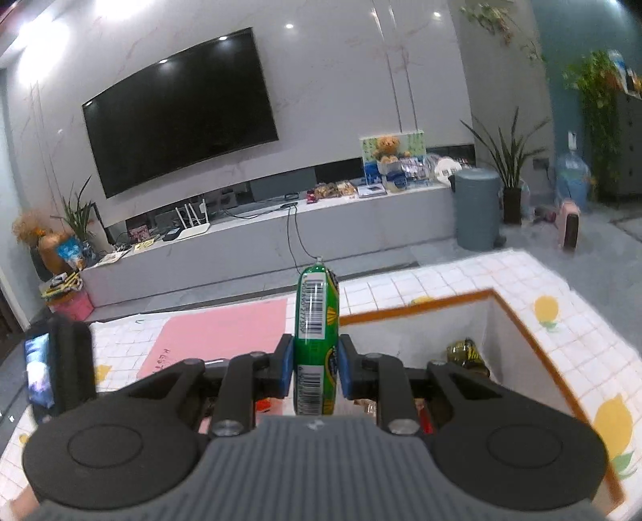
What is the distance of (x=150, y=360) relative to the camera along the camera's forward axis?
1.611ft

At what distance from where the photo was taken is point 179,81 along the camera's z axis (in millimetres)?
1261

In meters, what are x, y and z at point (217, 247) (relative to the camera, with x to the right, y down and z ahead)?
(-0.524, -0.117, 1.536)

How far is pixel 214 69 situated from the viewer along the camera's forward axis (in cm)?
124.7

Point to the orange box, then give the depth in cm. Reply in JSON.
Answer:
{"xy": [534, 341], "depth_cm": 22.4}

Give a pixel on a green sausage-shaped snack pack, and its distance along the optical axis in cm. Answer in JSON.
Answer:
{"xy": [316, 337], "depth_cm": 12.5}

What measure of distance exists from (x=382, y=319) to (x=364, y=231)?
1224 millimetres

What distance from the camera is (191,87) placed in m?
1.282

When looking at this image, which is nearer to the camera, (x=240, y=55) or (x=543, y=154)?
(x=240, y=55)

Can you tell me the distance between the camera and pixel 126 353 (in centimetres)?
52.4

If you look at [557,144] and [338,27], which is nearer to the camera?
[338,27]

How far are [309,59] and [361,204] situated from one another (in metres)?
0.845

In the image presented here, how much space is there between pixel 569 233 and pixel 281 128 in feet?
5.264

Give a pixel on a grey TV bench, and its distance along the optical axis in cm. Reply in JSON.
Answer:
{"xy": [281, 237], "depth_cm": 151.8}

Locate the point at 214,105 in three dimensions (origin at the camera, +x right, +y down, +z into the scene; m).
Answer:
(-0.531, -0.854, 1.341)

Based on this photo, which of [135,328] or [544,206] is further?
[544,206]

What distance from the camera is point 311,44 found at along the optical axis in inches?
50.37

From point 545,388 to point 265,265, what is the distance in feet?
4.834

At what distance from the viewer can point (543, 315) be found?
37.8 cm

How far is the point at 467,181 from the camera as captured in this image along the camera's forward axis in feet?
4.050
